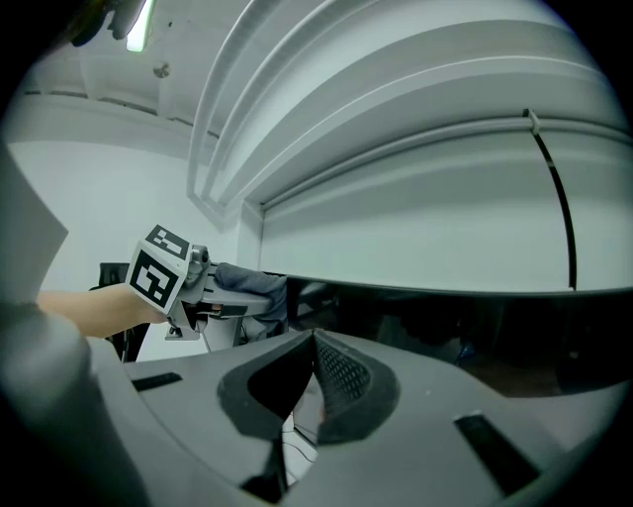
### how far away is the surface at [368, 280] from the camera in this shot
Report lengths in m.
Close to 0.576 meters.

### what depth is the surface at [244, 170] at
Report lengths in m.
It's 1.058 meters away.

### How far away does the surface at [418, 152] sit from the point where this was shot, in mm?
Estimated at 453 millimeters.

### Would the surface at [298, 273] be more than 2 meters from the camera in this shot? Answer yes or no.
No.

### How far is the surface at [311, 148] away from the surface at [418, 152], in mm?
It comes to 470 millimeters.

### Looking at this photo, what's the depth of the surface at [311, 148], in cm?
Roughly 61.8 centimeters from the viewpoint.

